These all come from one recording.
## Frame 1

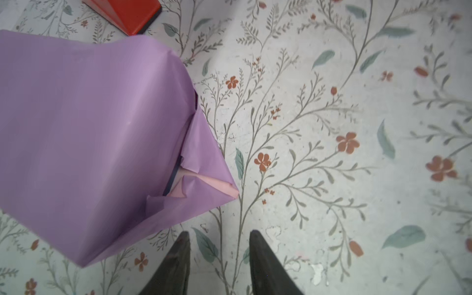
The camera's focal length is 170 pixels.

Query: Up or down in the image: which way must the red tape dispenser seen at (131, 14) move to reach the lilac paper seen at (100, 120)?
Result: Down
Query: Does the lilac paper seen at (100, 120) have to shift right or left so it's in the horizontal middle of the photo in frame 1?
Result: Right
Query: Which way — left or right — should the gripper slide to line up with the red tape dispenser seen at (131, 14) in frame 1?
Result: Left
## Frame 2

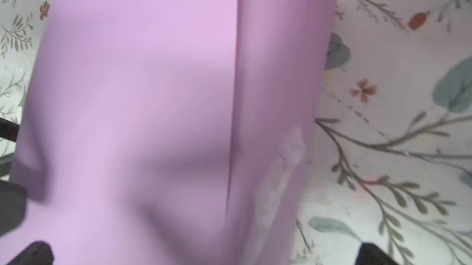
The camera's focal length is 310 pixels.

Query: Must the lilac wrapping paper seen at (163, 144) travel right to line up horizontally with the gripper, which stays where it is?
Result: Yes
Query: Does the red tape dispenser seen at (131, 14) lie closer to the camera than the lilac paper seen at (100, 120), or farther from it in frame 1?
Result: Farther
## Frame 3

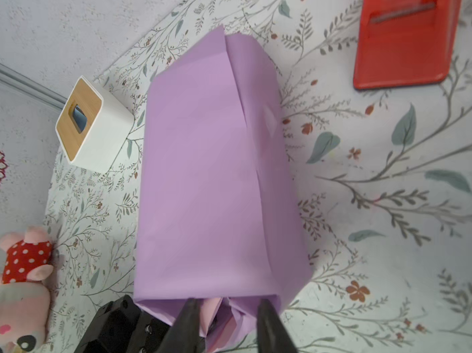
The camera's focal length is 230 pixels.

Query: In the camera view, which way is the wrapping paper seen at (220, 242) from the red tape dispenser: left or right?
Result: Left
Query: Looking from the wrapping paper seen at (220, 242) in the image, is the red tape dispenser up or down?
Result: Up
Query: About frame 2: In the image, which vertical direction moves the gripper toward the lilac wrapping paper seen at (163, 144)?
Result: Up
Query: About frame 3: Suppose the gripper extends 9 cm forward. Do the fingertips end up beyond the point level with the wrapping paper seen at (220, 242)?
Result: Yes
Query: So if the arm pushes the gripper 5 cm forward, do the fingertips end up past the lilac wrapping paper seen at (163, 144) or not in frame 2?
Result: Yes
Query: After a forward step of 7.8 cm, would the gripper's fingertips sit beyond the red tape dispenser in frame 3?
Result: No
